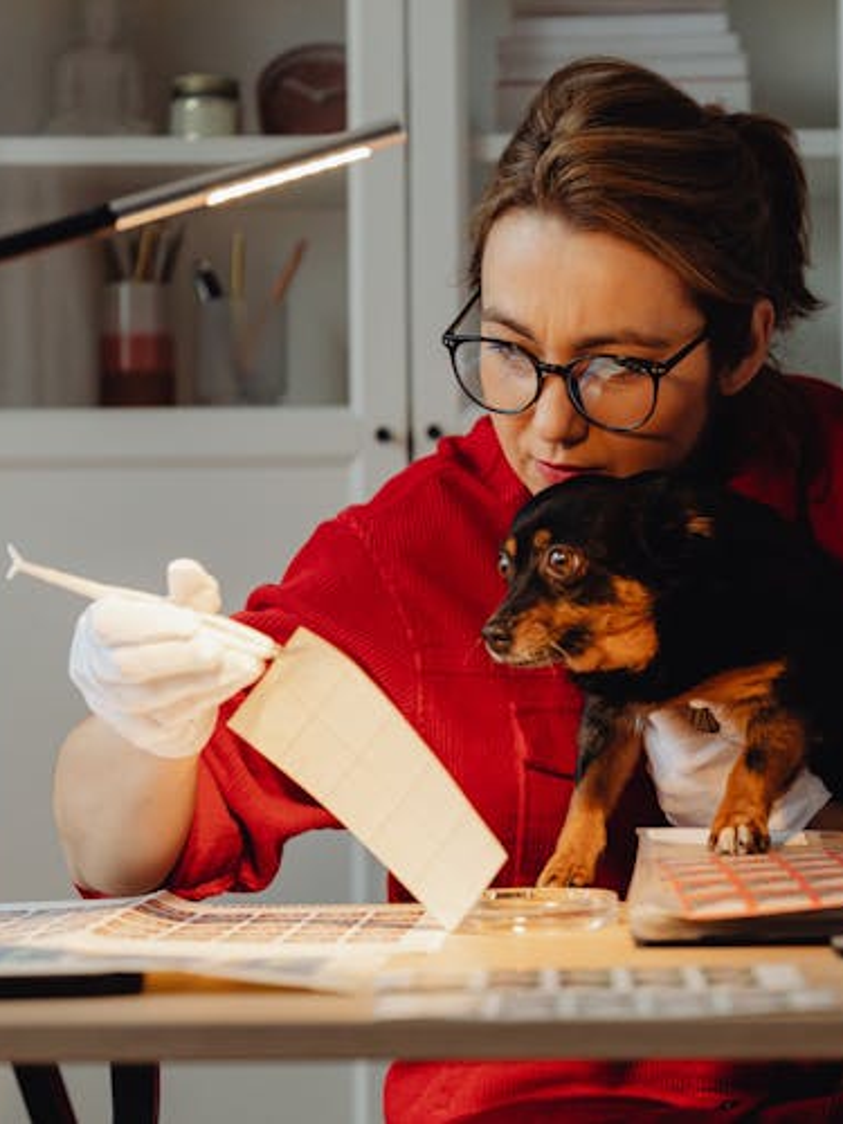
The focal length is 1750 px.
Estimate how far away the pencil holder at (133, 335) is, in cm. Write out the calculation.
Endpoints: (137, 280), (137, 406)
Physical size: about 16.1 cm
Apparent size = 406 - 280 = 126 px
Distance from the camera = focal length * physical size / apparent size = 1750 * 16.1 / 126 = 223.6 cm
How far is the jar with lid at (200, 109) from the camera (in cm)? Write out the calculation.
Endpoints: (168, 107), (240, 107)
Physical size: about 9.4 cm
Apparent size = 240 - 168 = 72 px
Distance from the camera = focal length * physical size / apparent size = 1750 * 9.4 / 72 = 228.5 cm
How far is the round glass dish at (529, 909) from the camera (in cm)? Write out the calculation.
Endpoints: (469, 910), (619, 909)
Physical size: about 7.8 cm
Apparent size = sqrt((619 - 469)^2 + (910 - 909)^2) = 150 px
Distance from the camera = focal length * physical size / apparent size = 1750 * 7.8 / 150 = 91.0 cm
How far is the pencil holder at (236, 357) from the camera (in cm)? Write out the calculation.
Endpoints: (226, 295), (226, 405)
Physical size: about 14.1 cm
Apparent size = 405 - 295 = 110 px
Distance from the camera = focal length * physical size / apparent size = 1750 * 14.1 / 110 = 224.3 cm
